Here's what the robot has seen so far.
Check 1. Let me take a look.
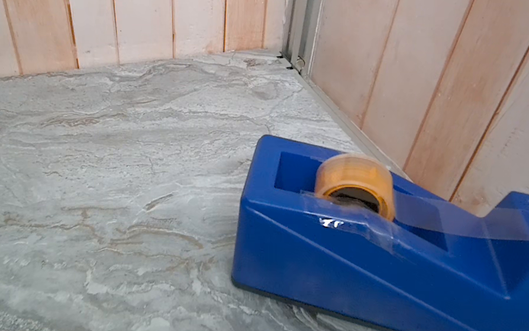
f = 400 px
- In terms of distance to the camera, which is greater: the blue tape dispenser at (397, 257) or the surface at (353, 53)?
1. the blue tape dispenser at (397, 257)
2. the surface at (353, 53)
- 2
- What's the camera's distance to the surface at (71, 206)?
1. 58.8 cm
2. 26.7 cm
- 2
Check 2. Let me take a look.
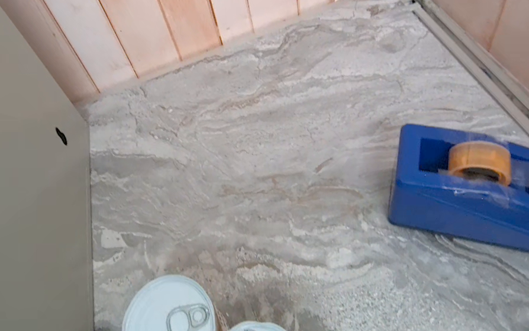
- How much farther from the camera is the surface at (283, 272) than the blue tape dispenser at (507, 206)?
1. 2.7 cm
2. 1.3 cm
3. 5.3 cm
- 3
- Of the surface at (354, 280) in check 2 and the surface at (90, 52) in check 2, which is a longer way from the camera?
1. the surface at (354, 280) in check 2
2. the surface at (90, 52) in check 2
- 2
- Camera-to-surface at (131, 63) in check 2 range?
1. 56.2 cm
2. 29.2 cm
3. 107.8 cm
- 1
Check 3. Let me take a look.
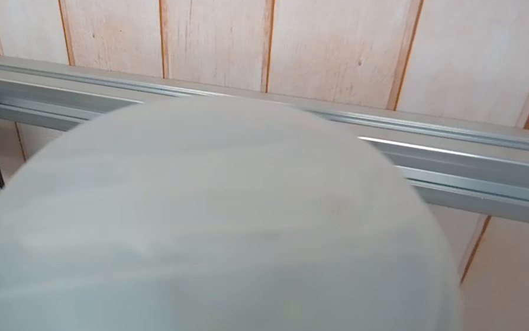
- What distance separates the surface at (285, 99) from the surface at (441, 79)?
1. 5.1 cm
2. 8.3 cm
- 2
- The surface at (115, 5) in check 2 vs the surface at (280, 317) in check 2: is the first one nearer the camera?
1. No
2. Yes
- 1
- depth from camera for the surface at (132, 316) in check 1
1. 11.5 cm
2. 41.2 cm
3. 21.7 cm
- 3
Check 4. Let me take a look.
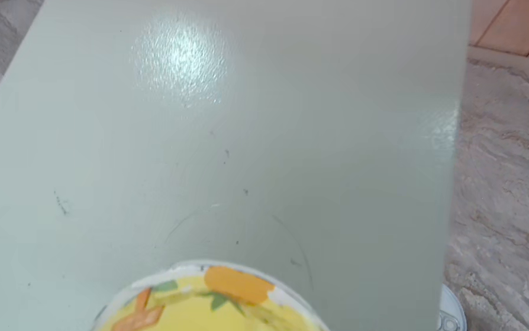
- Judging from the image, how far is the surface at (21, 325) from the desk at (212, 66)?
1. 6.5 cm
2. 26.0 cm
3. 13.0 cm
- 3
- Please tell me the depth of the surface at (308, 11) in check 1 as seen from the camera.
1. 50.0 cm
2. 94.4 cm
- 1
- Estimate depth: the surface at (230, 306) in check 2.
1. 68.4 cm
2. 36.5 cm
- 2
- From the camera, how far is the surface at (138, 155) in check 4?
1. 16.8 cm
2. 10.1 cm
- 1
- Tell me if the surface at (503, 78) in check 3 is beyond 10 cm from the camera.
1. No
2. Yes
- 2
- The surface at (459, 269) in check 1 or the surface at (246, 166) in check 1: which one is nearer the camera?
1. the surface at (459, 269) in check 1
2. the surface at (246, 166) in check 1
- 1
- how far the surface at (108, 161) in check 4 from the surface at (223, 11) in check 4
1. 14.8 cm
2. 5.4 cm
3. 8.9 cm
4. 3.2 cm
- 3
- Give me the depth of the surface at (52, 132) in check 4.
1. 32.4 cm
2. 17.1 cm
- 2
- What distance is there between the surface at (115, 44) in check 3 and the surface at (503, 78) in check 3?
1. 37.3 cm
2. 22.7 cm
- 2
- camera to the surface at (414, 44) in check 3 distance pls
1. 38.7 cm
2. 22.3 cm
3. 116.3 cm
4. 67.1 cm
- 2
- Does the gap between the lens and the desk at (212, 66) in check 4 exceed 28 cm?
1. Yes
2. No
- 2
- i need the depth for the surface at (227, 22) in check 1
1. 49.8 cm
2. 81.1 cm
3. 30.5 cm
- 1
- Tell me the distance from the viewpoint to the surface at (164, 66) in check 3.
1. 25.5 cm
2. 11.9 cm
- 1
